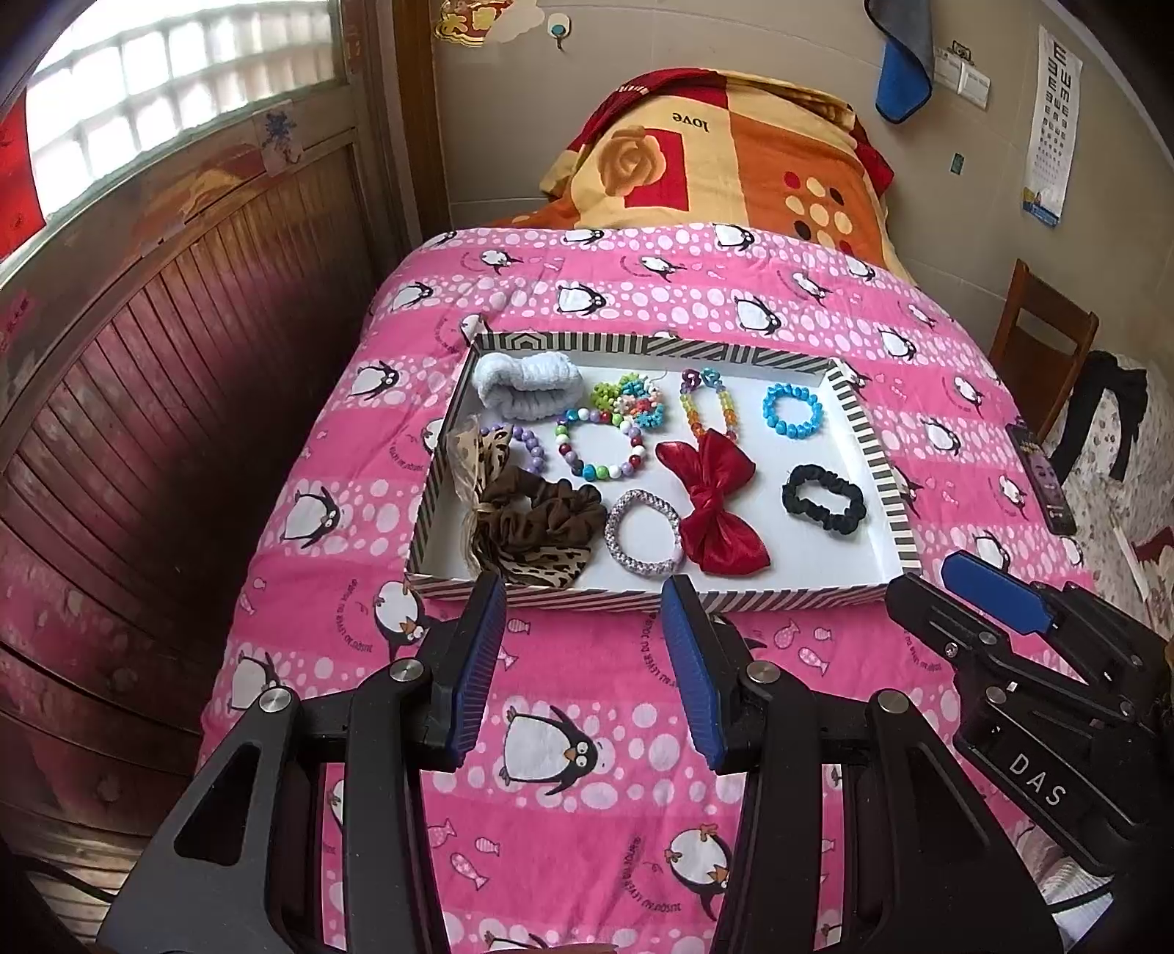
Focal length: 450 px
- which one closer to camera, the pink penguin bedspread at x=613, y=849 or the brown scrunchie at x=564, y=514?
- the pink penguin bedspread
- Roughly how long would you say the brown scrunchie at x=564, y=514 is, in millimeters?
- 76 millimeters
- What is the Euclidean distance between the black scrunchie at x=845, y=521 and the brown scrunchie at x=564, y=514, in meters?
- 0.200 meters
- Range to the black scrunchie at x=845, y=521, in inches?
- 11.2 inches
